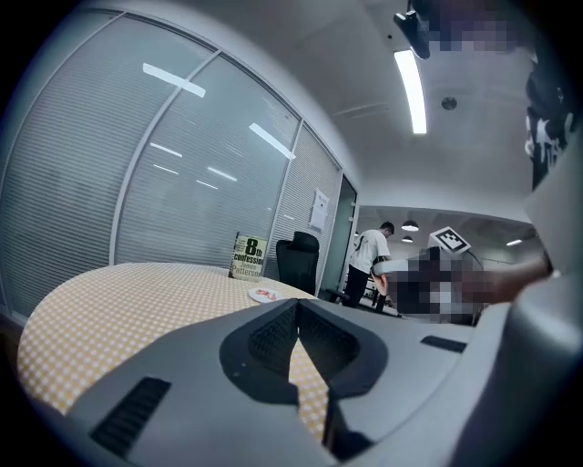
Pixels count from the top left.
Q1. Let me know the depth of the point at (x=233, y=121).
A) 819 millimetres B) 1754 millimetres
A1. A)

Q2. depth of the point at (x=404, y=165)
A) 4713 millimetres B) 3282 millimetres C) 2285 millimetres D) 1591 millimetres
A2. C)

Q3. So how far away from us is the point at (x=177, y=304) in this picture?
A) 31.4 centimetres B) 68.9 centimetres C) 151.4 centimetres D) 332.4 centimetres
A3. A)

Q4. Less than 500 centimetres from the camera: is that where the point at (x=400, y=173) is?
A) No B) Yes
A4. B)

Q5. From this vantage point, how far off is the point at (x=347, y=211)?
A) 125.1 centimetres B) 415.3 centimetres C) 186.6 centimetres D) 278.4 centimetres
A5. D)

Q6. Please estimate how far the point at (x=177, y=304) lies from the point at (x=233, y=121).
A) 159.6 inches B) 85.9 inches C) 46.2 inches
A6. C)

